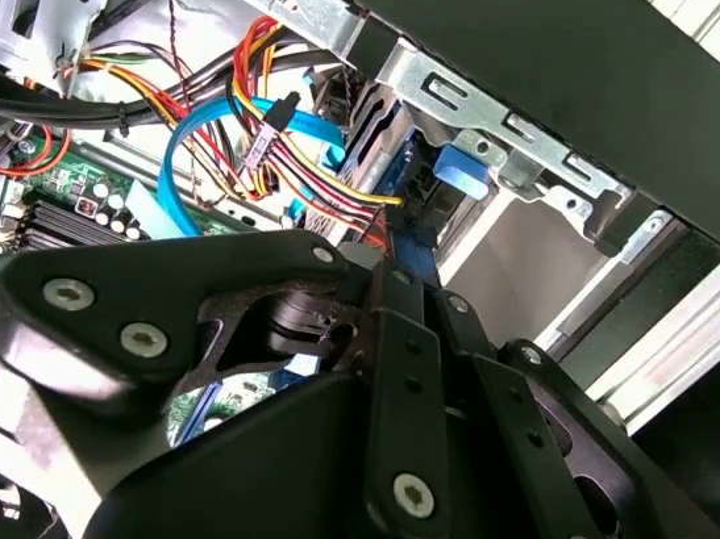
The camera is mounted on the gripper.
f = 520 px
Find the real distance, not the image one, between the point at <217, 389> and the point at <519, 161>. In inches, please. Leave out the unit. 11.7
camera to the point at <217, 389> longer than camera to the point at <165, 304>? Yep.
At what distance from the camera does the point at <519, 161> appear, in inches? Leave out the unit. 6.5
State how much farther from the camera the point at <245, 21> is than the point at <66, 464>. In inches, please. Leave out the unit. 8.2
How far away from the viewer does the point at <203, 475> sit, in inches? Leave out the unit. 2.4
What is the depth value of the point at <24, 447>, in inches? Leave out the unit. 2.8
Distance, the point at <165, 304> to the point at <245, 21>, in inches? Leave out the unit. 9.5
